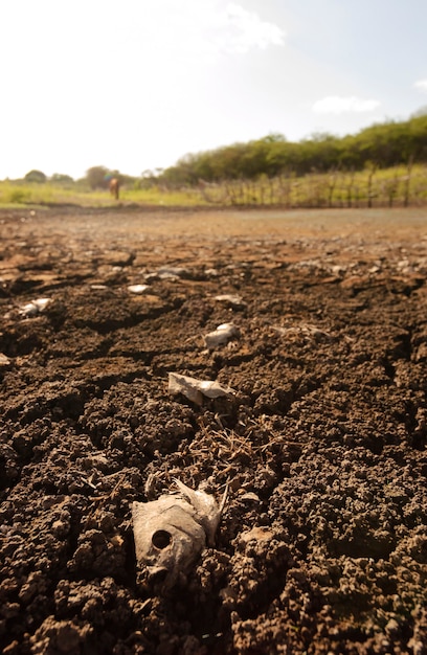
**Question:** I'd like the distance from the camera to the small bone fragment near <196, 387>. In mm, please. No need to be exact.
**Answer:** ~589 mm

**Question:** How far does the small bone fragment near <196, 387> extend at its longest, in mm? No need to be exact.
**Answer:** ~75 mm

